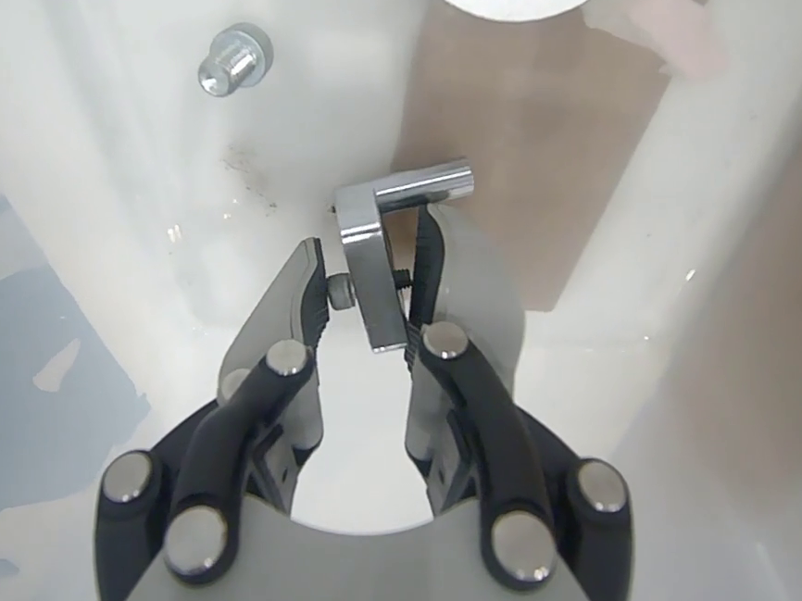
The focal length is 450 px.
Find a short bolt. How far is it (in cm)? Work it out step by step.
Location: (235, 57)
Edges: (209, 48), (264, 75)
Span in the image = √((264 - 209)² + (75 - 48)²) = 61 px
True span ≈ 1.3 cm
Distance from the camera = focal length · true span / span in the image = 450 · 1.3 / 61 = 9.6 cm
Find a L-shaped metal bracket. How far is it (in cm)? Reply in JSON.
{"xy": [369, 258], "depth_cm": 10.9}
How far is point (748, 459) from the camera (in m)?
0.13
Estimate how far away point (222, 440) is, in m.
0.07
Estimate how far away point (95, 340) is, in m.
0.16
